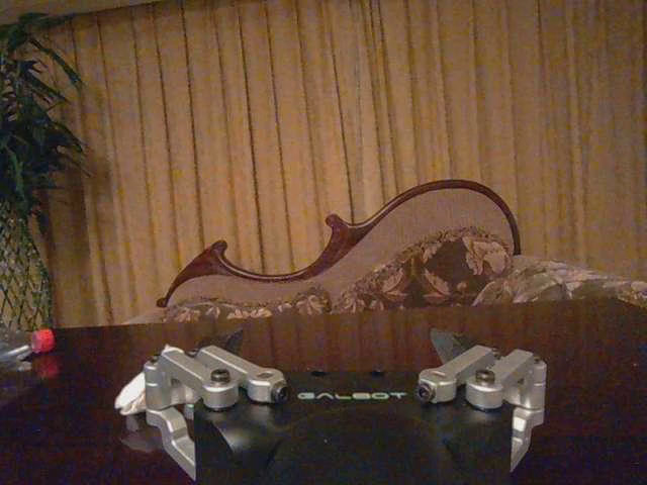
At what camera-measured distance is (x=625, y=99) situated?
2.139 m

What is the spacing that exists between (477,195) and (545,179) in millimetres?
761

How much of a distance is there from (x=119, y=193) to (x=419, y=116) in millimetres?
1894

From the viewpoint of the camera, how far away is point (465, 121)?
2247mm

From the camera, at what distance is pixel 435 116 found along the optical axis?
2.257 m

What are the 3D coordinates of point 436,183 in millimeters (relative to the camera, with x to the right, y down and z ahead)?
(530, -281, 1788)

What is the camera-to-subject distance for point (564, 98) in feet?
7.132

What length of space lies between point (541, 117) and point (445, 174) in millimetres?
607

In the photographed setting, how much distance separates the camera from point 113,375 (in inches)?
18.33

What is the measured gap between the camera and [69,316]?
2590 millimetres

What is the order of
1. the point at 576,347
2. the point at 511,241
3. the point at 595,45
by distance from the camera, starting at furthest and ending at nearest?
the point at 595,45, the point at 511,241, the point at 576,347

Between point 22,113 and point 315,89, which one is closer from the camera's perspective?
point 22,113

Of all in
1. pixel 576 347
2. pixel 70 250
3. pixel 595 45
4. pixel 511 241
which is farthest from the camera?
pixel 70 250

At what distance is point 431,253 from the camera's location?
1.529 metres

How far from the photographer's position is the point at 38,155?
193.3cm

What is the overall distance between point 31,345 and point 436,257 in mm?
1293

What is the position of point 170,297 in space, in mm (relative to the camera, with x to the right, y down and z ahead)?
(-721, 254, 1910)

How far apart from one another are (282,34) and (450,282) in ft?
5.761

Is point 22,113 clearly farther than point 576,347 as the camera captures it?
Yes

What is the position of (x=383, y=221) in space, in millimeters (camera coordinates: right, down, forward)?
(293, -107, 1803)

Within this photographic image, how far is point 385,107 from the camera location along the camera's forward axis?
2273 millimetres

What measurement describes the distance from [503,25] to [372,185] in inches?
45.02

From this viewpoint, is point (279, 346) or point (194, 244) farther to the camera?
point (194, 244)
